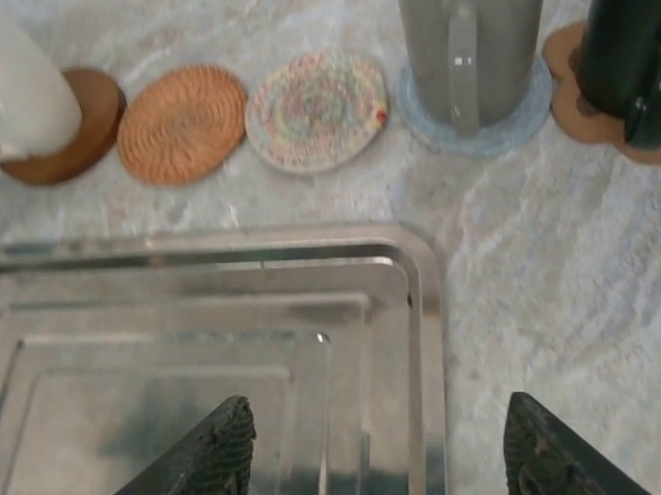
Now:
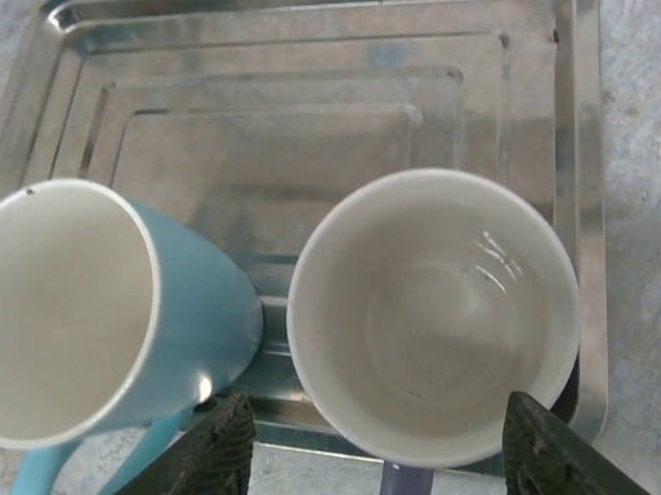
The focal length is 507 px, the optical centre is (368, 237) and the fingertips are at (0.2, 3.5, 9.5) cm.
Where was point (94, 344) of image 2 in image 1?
out of view
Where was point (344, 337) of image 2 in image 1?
out of view
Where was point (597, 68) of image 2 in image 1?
[443, 332]
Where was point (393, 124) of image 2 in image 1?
[270, 388]
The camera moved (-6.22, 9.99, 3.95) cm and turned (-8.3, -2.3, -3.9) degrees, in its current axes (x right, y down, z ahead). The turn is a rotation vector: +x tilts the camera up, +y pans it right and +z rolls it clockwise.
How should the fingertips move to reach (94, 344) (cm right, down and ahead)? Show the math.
Same point in image 1: out of view, so can't triangulate
Depth ≈ 20.1 cm
Right of the camera = (x − centre x) × depth / focal length = (94 − 368) × 20.1 / 507 = -10.9 cm
Down from the camera = (y − centre y) × depth / focal length = (344 − 237) × 20.1 / 507 = 4.2 cm
From the fingertips = (right, down, depth) − fingertips = (-10.9, 4.2, 20.1) − (0.2, 3.5, 9.5) = (-11.1, 0.7, 10.6) cm
Is that point where the fingertips would close? no
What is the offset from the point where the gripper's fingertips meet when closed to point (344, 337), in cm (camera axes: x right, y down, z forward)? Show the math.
Same point in image 1: out of view, so can't triangulate
Depth ≈ 19.4 cm
Right of the camera = (x − centre x) × depth / focal length = (344 − 368) × 19.4 / 507 = -0.9 cm
Down from the camera = (y − centre y) × depth / focal length = (337 − 237) × 19.4 / 507 = 3.8 cm
From the fingertips = (right, down, depth) − fingertips = (-0.9, 3.8, 19.4) − (0.2, 3.5, 9.5) = (-1.1, 0.3, 9.9) cm
Is that point where the fingertips would close? no
